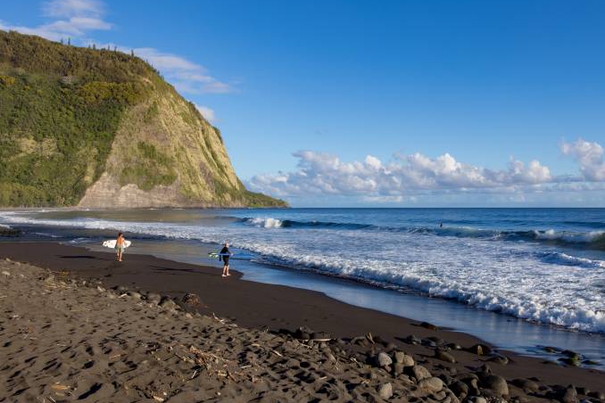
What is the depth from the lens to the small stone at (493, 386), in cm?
619.1
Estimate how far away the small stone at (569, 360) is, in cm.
779.3
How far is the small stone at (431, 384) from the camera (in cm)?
580.5
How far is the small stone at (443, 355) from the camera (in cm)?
764.5
